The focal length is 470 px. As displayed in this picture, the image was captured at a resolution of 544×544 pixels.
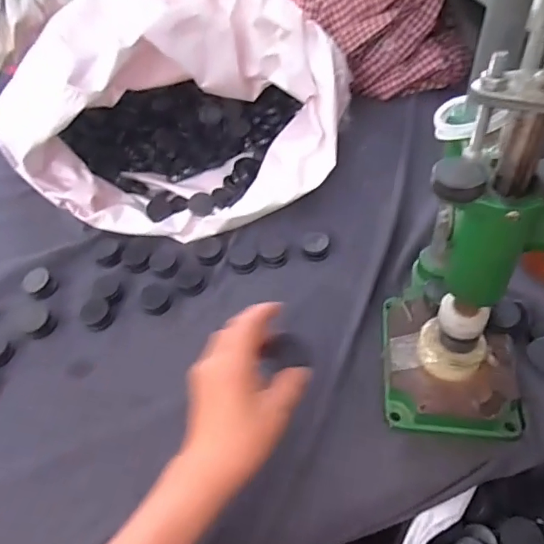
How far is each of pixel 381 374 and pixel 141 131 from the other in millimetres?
510

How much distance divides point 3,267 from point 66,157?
0.177 m

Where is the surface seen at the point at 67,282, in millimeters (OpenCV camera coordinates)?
(-251, 13, 584)

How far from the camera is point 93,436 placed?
44.6 cm

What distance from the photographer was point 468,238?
13.40 inches

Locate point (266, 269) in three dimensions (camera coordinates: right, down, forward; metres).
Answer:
(-0.006, -0.003, 0.573)

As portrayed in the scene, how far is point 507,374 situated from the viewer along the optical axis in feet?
1.398

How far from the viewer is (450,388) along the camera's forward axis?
1.385 feet

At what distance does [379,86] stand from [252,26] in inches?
12.62

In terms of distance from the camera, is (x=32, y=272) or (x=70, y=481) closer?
(x=70, y=481)

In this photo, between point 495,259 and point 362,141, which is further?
point 362,141

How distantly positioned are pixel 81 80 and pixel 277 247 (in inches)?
11.48

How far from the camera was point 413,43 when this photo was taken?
2.481 ft

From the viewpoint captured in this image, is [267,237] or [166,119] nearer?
[267,237]

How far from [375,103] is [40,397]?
678mm

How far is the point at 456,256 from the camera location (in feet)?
1.182

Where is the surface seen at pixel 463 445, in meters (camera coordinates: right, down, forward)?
(0.169, 0.153, 0.420)

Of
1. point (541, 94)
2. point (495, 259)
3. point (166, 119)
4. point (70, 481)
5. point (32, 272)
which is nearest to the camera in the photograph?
point (541, 94)

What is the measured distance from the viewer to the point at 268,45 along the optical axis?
1.859 ft

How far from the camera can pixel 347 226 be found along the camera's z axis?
62.3cm

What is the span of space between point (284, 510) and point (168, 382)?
173 mm

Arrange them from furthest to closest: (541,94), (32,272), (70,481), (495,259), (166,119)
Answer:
(166,119)
(32,272)
(70,481)
(495,259)
(541,94)

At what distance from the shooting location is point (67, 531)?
40.3cm
